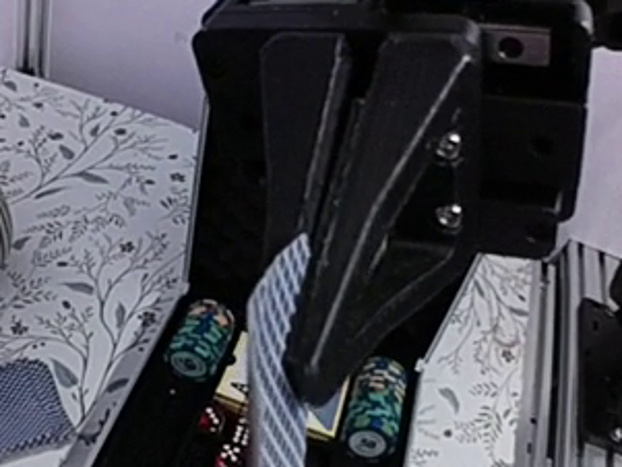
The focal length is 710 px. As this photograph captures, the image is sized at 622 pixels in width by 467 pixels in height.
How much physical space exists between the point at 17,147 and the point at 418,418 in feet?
1.626

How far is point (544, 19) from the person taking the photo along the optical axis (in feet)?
0.508

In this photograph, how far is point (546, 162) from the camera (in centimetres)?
17.3

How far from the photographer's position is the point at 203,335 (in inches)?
19.90

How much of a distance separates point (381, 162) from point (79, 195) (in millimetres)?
585

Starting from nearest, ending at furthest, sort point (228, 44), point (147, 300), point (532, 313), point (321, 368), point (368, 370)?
point (321, 368) < point (228, 44) < point (368, 370) < point (147, 300) < point (532, 313)

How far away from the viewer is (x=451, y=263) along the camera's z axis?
0.171 meters

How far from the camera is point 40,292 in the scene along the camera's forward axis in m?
0.556

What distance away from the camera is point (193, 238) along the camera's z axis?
515 millimetres

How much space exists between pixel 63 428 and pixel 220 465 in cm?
11.0

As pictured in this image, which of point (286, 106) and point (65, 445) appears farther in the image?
point (65, 445)

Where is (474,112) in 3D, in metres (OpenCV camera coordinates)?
(0.036, -0.027, 0.153)

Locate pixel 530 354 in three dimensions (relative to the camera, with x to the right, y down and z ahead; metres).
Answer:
(0.208, 0.113, 0.640)

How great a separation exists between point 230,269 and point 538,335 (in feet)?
1.055

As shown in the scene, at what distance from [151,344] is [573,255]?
0.522m

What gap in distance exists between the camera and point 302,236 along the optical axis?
133 millimetres

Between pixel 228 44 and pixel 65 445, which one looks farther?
pixel 65 445

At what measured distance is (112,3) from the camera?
2.706ft

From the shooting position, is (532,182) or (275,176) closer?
(275,176)

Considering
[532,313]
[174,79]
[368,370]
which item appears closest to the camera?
[368,370]

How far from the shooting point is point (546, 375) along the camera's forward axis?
621 mm

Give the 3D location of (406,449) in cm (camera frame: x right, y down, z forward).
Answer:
(6.8, 15.2, 48.0)
